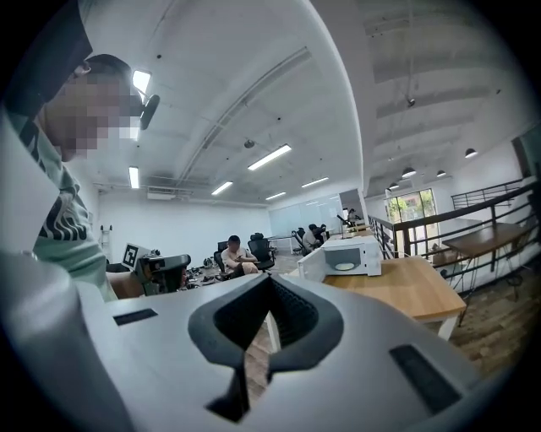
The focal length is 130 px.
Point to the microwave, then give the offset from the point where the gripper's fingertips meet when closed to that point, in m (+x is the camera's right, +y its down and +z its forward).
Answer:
(346,256), offset (0.698, 0.338, 0.954)

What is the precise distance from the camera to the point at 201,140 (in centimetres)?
257.8

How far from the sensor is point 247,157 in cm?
398.4

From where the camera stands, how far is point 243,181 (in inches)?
231.45

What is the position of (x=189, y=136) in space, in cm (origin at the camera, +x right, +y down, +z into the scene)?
(-187.0, -180.0, 235.5)

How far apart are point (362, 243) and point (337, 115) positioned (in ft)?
10.901

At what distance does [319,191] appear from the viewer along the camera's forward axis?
19.506ft

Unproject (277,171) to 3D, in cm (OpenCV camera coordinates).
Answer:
(26.2, -191.5, 548.0)

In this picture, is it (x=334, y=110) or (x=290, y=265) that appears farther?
(x=290, y=265)

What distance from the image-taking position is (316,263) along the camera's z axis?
86.3cm

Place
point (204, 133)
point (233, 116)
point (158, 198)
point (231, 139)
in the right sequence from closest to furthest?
point (233, 116)
point (204, 133)
point (231, 139)
point (158, 198)

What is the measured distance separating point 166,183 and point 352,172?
7602 millimetres

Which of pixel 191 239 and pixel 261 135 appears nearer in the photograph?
pixel 261 135

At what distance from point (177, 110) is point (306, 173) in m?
5.667

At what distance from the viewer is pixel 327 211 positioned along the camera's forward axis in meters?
5.724

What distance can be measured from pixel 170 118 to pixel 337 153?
5379mm

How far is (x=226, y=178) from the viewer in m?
5.178

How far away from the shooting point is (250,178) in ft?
18.515
